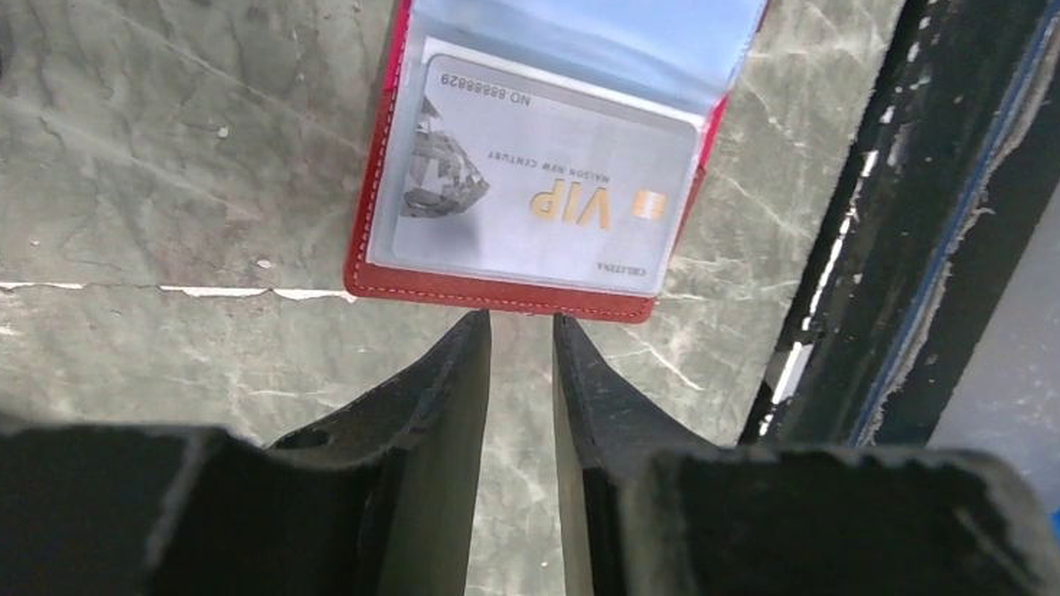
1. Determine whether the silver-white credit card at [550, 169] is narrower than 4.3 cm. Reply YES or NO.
NO.
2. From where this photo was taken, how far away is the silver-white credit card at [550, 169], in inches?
7.0 in.
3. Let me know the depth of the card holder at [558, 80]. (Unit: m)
0.170 m.
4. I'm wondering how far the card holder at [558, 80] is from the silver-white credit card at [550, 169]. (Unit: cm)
2.5 cm.
